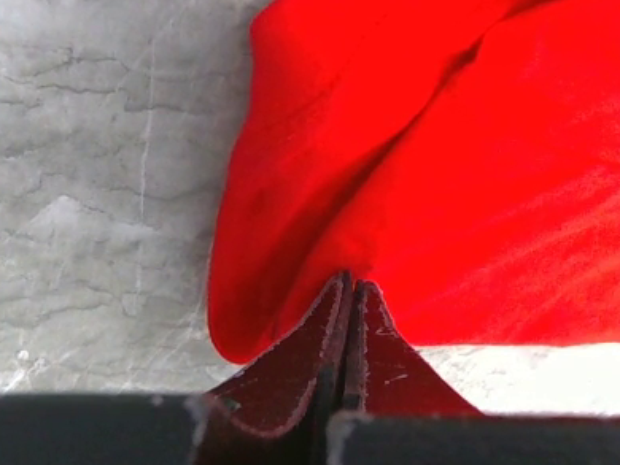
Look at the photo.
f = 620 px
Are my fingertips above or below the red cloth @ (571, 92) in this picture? Below
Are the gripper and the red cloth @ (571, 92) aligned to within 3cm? Nope
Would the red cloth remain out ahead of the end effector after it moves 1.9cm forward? Yep
